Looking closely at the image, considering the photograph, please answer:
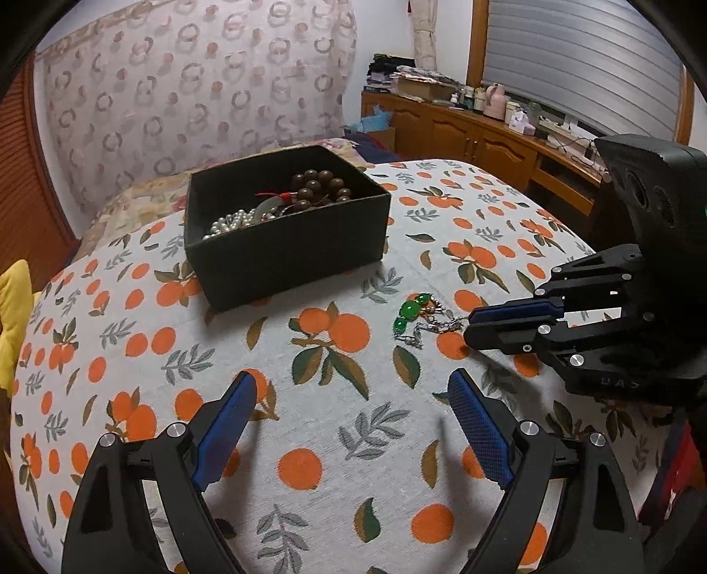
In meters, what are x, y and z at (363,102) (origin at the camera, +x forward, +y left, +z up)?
(1.821, -0.089, 1.644)

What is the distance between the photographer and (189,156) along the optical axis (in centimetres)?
148.6

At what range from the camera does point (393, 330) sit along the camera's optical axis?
0.538 feet

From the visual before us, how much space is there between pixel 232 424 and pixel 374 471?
0.068 m

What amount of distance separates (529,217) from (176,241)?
0.408 m

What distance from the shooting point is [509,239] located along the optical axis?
24.5 cm

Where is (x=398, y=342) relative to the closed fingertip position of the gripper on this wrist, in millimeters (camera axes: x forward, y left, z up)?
(28, -27, 10)

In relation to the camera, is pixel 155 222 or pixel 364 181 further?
pixel 155 222

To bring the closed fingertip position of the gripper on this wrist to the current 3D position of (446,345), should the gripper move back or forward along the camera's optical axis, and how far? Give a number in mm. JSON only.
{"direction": "forward", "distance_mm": 28}

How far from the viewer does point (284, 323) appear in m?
0.164

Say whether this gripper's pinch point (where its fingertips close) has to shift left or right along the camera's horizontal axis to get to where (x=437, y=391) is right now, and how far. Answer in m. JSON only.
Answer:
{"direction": "right", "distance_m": 0.046}

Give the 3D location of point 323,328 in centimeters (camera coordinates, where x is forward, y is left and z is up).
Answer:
(16.3, 1.8, -1.7)

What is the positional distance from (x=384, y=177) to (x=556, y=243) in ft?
0.759

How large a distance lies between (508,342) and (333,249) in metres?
0.121

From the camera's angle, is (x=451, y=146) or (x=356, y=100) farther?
(x=356, y=100)

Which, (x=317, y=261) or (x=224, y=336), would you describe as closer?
(x=224, y=336)

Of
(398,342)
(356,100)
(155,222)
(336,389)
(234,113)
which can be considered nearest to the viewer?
(336,389)

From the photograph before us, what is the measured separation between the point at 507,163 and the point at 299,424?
1.484 metres

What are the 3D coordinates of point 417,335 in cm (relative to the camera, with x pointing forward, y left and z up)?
(16.3, -3.9, -2.1)

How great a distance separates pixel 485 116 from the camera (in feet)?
4.153

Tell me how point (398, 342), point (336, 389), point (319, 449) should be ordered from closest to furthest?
point (319, 449) < point (336, 389) < point (398, 342)

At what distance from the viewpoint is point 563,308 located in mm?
123

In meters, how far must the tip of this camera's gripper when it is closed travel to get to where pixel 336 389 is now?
0.016

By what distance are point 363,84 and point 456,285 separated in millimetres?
2351

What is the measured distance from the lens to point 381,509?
96 mm

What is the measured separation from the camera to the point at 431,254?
21.7 cm

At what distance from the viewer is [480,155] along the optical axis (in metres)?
1.216
